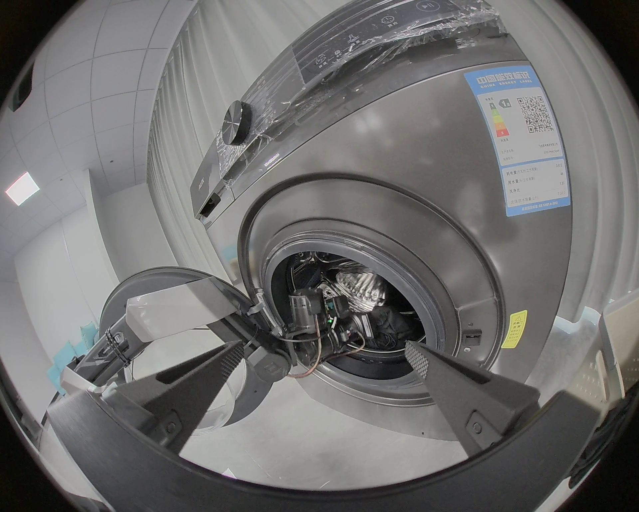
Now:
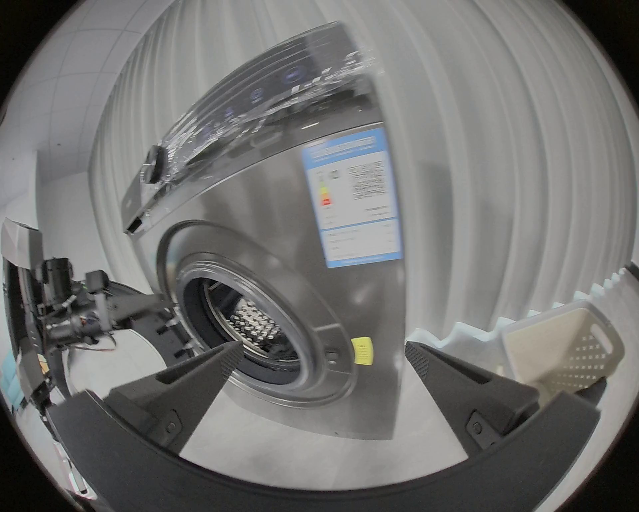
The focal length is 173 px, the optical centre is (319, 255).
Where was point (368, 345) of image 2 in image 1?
[523, 322]
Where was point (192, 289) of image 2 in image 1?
[279, 272]
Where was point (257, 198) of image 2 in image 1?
[409, 130]
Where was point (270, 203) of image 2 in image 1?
[429, 134]
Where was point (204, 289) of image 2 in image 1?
[290, 272]
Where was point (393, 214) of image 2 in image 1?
[561, 154]
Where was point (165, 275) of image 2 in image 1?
[247, 259]
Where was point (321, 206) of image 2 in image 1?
[496, 137]
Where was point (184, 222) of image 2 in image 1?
[287, 180]
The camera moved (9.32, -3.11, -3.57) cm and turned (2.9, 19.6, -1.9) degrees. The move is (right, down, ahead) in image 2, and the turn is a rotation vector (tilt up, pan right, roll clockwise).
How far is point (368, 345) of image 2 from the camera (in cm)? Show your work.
Match in image 1: (523, 322)
Lens distortion: too large to triangulate
Estimated depth ~ 19.4 cm
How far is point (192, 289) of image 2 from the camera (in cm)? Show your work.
Match in image 1: (279, 272)
Lens distortion: too large to triangulate
Estimated depth ~ 31.5 cm
